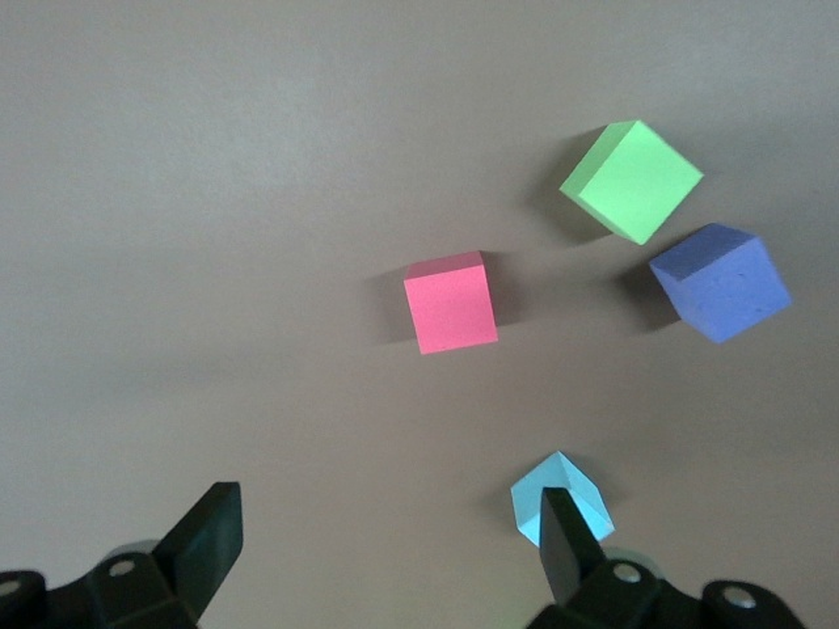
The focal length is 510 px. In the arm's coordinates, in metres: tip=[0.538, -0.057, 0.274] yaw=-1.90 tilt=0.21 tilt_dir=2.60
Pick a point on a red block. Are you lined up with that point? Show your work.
Red block: pixel (450, 303)
Spot straight below the gripper: (423, 317)
Error right in the image ≈ 0.020 m
Error up in the image ≈ 0.010 m
Image right, in the arm's axes = (cos(yaw), sin(yaw)) = (cos(-1.90), sin(-1.90)) = (-0.323, -0.946)
Image up, in the arm's axes = (-sin(yaw), cos(yaw)) = (0.946, -0.323)
Move = error right × image right + error up × image up = 0.020 × (-0.323, -0.946) + 0.010 × (0.946, -0.323) = (0.003, -0.022) m
New position = tip + move = (0.538, -0.057) + (0.003, -0.022) = (0.541, -0.079) m
Length of the move = √(0.003² + (-0.022)²) = 0.022 m
Lined up (within 0.02 m)? 0.022 ≥ 0.02, so no
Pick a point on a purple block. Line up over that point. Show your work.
Purple block: pixel (722, 282)
Spot straight below the gripper: (423, 317)
Error right in the image ≈ 0.218 m
Error up in the image ≈ 0.025 m
Image right, in the arm's axes = (cos(yaw), sin(yaw)) = (cos(-1.90), sin(-1.90)) = (-0.323, -0.946)
Image up, in the arm's axes = (-sin(yaw), cos(yaw)) = (0.946, -0.323)
Move = error right × image right + error up × image up = 0.218 × (-0.323, -0.946) + 0.025 × (0.946, -0.323) = (-0.047, -0.214) m
New position = tip + move = (0.538, -0.057) + (-0.047, -0.214) = (0.491, -0.271) m
Length of the move = √((-0.047)² + (-0.214)²) = 0.219 m
Lined up to begin with (within 0.02 m)? 0.219 ≥ 0.02, so no
